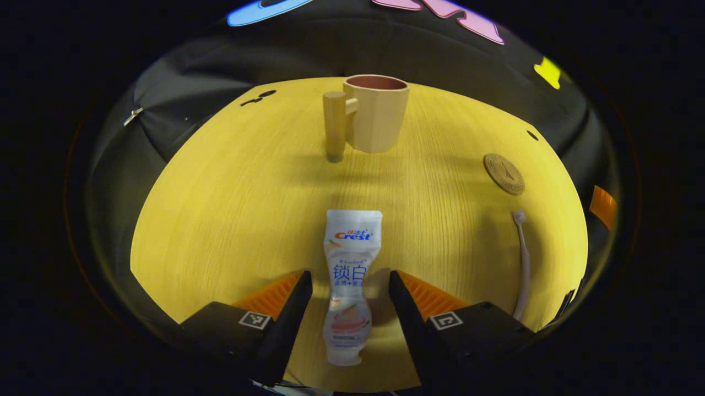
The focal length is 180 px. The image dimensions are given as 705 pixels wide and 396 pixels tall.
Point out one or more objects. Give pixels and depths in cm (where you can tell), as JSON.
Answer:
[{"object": "yellow desktop", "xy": [231, 192], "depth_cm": 19.5}, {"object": "toothbrush", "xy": [523, 264]}, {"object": "beige cup", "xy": [376, 113], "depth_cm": 16.4}, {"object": "white toothpaste tube", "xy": [350, 286]}]

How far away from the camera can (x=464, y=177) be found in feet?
0.694

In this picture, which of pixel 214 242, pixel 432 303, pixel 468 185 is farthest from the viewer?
pixel 468 185

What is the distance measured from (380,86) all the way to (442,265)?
25.0 cm

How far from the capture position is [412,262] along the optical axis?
14.8 cm

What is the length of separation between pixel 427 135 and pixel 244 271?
336 millimetres

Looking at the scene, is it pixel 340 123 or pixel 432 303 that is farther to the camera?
pixel 340 123

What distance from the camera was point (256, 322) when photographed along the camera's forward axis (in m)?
0.055

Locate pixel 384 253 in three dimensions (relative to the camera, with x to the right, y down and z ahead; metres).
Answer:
(0.030, 0.053, 0.154)

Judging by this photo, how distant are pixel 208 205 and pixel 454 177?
341 millimetres

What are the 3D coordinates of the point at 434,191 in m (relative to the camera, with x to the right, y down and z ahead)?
(0.101, -0.015, 0.199)

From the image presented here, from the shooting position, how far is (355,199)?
19.0 cm

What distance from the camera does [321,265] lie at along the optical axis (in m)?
0.147

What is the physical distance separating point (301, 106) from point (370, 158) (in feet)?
0.764

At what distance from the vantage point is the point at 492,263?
0.138m

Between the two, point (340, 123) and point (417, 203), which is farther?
point (417, 203)

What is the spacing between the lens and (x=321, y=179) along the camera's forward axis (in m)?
0.206

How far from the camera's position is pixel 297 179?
0.206 m
